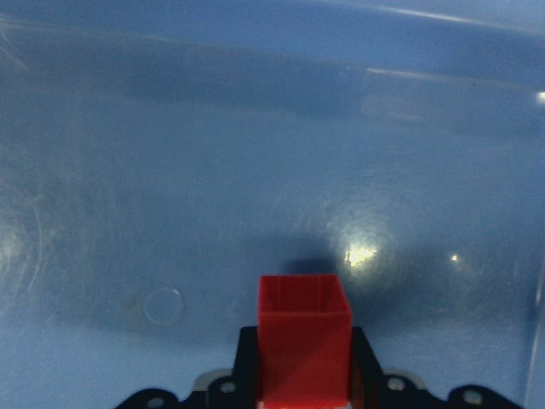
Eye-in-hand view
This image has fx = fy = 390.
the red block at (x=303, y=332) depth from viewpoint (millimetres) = 134
